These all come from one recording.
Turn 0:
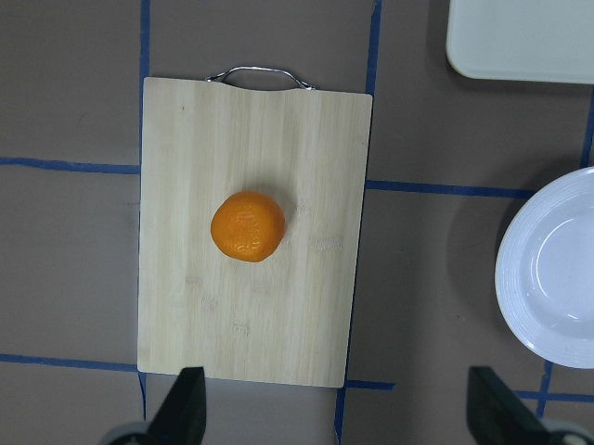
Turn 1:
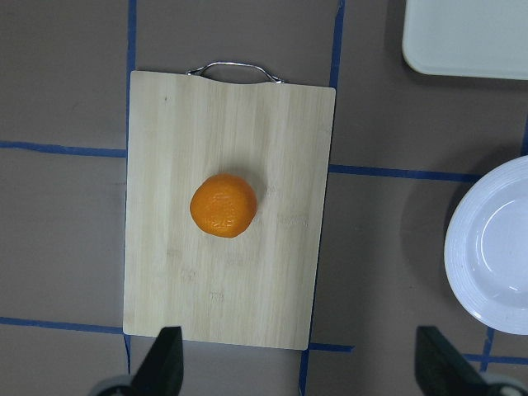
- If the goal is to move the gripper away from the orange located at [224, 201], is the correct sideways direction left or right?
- Right.
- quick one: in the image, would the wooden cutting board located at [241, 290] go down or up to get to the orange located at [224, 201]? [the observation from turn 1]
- Up.
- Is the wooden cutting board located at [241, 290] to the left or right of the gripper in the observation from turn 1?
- Left.
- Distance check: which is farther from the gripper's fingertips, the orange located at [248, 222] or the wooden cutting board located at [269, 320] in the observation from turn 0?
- The wooden cutting board.
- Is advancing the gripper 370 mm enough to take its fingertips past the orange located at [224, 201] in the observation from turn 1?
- Yes.
